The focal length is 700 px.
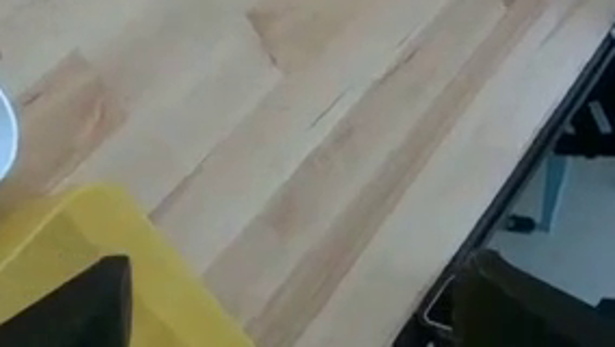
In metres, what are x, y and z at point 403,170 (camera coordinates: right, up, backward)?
(0.062, 0.002, -0.474)

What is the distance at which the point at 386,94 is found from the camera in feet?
1.513

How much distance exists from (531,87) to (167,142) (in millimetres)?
324

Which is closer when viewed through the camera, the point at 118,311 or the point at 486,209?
the point at 118,311

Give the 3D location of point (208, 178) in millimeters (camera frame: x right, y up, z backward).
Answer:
(-54, -3, -375)

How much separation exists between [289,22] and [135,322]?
18.9cm

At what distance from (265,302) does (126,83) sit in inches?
5.83

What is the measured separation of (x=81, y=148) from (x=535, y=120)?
0.376 metres

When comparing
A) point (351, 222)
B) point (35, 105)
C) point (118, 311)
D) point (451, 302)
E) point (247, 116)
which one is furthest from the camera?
point (451, 302)

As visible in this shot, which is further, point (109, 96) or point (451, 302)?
point (451, 302)

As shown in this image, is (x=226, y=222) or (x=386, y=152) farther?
(x=386, y=152)

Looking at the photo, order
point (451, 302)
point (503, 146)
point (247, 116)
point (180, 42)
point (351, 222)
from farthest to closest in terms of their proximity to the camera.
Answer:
point (503, 146)
point (451, 302)
point (351, 222)
point (247, 116)
point (180, 42)

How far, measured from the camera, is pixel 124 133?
342mm

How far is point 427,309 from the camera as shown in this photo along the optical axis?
1.592 ft

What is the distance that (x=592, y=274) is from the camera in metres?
2.241

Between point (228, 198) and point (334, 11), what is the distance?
0.135 meters

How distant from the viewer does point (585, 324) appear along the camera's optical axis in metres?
0.083

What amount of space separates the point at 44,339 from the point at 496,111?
0.497 meters

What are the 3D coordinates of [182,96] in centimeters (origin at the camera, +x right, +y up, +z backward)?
(-6.6, 4.0, -36.3)

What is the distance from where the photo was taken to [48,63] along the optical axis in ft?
1.035

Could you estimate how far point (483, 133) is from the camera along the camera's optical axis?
528 mm

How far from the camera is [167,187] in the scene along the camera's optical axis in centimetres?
35.9

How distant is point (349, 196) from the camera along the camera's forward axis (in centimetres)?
44.2
